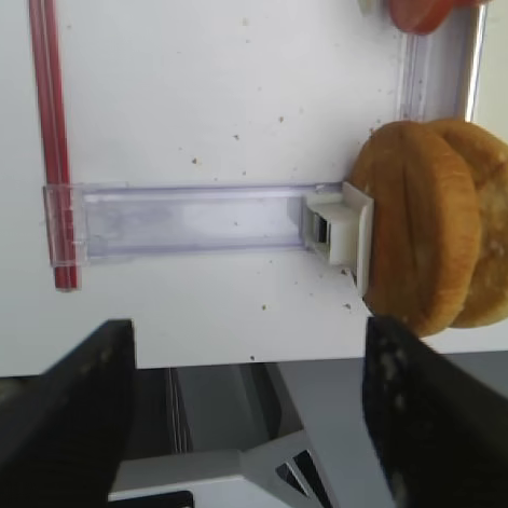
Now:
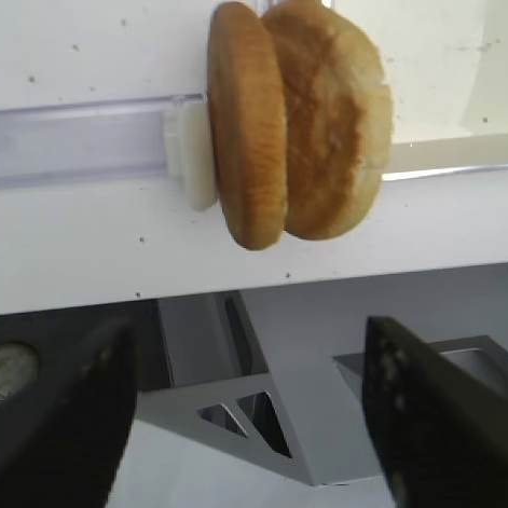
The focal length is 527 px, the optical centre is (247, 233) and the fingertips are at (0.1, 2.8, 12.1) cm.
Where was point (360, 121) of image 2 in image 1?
out of view
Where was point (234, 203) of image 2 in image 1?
[406, 296]
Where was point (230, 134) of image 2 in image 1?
[415, 238]
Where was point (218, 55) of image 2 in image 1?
[403, 168]
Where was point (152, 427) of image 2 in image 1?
[252, 485]
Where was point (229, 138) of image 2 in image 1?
[412, 241]
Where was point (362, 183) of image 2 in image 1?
out of view
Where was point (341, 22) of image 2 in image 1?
[507, 149]
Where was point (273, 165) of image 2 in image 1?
[465, 271]
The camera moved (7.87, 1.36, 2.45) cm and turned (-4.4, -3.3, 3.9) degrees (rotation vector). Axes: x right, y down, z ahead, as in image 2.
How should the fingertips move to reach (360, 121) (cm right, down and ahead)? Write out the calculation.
Match in image 1: out of view, so can't triangulate
Depth by eye ≈ 16.2 cm
Right of the camera = (x - centre x) · depth / focal length = (360 - 247) · 16.2 / 527 = 3.5 cm
Down from the camera = (y - centre y) · depth / focal length = (121 - 233) · 16.2 / 527 = -3.4 cm
Offset = (right, down, depth) - fingertips = (3.5, -3.4, 16.2) - (0.1, 2.8, 12.1) = (3.4, -6.2, 4.1) cm
Between the fingers? no
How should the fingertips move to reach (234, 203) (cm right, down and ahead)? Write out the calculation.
Match in image 1: (406, 296)
Lens distortion: small
With the camera's turn undone = (406, 296) rotated by (4.4, 3.3, -3.9) degrees = (441, 244)
Disparity in x = 441 - 234 = 207 px
Pixels from centre = 441 - 247 = 194 px
Depth = (focal length · move right - pixels from centre · move ahead) / disparity = (527 · 7.87 - 194 · 2.45) / 207 = (4147.49 - 475.3) / 207 = 3672.19 / 207 = 17.7 cm
Right of the camera = (x - centre x) · depth / focal length = (234 - 247) · 17.7 / 527 = -0.4 cm
Down from the camera = (y - centre y) · depth / focal length = (203 - 233) · 17.7 / 527 = -1.0 cm
Offset = (right, down, depth) - fingertips = (-0.4, -1.0, 17.7) - (0.1, 2.8, 12.1) = (-0.5, -3.8, 5.6) cm
Between the fingers? no
